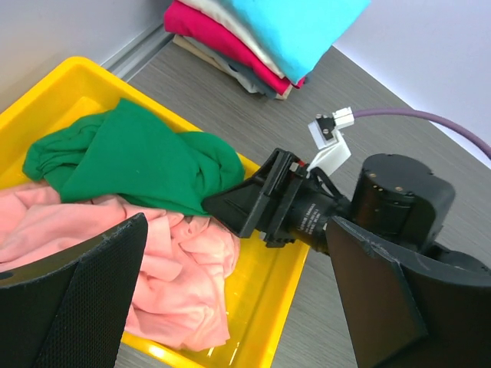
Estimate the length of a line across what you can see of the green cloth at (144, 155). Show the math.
Physical size: about 23.6 cm
Endpoints: (33, 144), (241, 166)
Size in pixels = sqrt((241 - 33)^2 + (166 - 144)^2) = 209 px
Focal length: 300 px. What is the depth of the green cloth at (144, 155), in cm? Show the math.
Depth = focal length * physical size / size in pixels = 300 * 23.6 / 209 = 33.9 cm
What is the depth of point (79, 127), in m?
0.352
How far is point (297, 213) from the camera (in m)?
0.304
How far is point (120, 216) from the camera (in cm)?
30.9
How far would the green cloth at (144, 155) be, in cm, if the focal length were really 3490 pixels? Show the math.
Depth = focal length * physical size / size in pixels = 3490 * 23.6 / 209 = 394.1 cm
